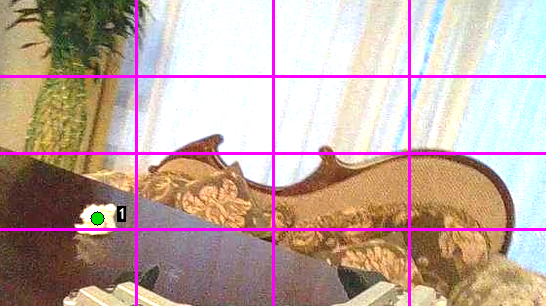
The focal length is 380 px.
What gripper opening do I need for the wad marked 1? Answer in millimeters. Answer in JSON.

{"estimate_mm": 43}

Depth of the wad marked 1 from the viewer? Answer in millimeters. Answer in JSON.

{"estimate_mm": 456}

